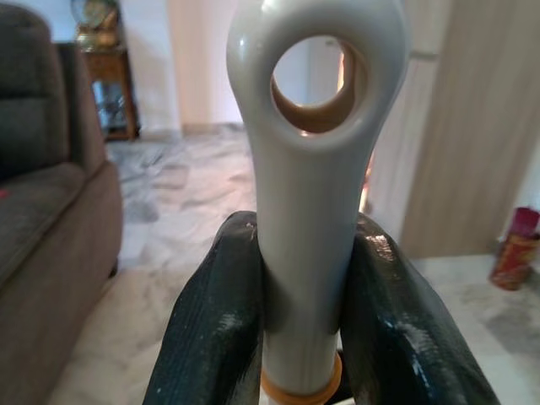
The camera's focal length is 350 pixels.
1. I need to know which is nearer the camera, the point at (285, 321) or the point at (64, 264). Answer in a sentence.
Of the point at (285, 321) and the point at (64, 264), the one in front from the camera's view is the point at (285, 321).
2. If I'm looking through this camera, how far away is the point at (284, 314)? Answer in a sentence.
In camera coordinates, the point at (284, 314) has a depth of 7.6 centimeters.
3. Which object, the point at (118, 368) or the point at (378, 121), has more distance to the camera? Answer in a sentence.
Of the point at (118, 368) and the point at (378, 121), the more remote from the camera is the point at (118, 368).
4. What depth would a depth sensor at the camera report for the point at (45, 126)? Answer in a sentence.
The photo places the point at (45, 126) at a depth of 85.8 centimeters.
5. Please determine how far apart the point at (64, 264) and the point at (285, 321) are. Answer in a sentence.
The actual distance between the point at (64, 264) and the point at (285, 321) is close to 92.3 centimeters.
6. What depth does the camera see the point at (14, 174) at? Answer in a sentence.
The point at (14, 174) appears at a camera distance of 83.9 centimeters.
